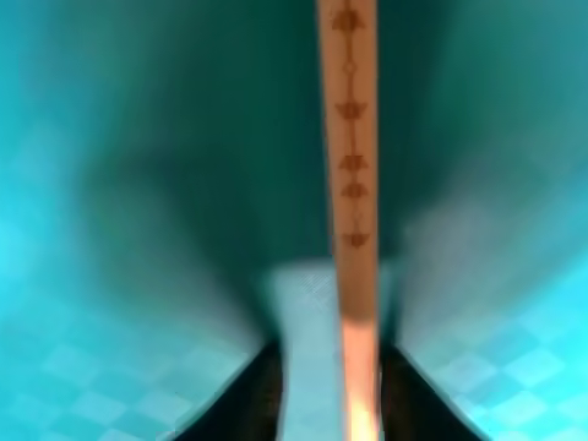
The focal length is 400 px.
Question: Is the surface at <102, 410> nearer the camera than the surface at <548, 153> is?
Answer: no

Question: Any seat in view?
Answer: no

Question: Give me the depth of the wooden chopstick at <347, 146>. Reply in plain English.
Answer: Depth: 6.6 centimetres.

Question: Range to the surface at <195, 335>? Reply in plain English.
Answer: Roughly 9.6 centimetres from the viewpoint.

